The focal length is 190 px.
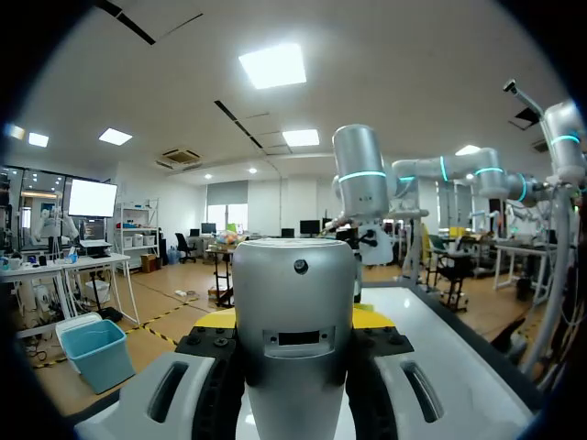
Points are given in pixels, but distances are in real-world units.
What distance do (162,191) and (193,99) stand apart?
3391mm

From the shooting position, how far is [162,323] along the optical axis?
1.500m

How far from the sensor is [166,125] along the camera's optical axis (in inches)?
84.94

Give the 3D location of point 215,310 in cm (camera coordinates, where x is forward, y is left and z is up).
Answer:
(207.2, 101.6, -102.5)

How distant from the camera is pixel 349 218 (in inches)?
14.81

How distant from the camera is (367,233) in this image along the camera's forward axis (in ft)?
1.116

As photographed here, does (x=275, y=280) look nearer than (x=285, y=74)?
Yes

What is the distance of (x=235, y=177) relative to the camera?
5.119m

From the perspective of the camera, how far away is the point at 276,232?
5.098 meters

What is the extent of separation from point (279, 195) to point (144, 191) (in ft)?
11.863

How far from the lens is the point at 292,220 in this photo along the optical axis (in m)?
5.061

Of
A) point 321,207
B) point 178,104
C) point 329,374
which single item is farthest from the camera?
point 321,207

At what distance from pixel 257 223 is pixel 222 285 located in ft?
8.355

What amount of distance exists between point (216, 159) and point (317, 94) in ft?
9.630

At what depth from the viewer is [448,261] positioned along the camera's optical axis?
251.5 centimetres

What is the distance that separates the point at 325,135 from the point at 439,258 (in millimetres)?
2748

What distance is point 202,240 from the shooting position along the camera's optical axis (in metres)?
5.045

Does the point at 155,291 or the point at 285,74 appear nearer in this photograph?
the point at 285,74

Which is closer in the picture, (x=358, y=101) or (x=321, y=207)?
(x=358, y=101)

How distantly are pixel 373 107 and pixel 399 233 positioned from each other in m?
3.099

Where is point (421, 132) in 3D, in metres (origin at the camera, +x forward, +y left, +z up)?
(2.564, -2.128, 1.630)

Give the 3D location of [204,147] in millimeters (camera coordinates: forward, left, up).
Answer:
(3273, 1825, 1566)

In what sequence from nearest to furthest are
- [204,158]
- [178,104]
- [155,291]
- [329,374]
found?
[329,374] → [178,104] → [155,291] → [204,158]
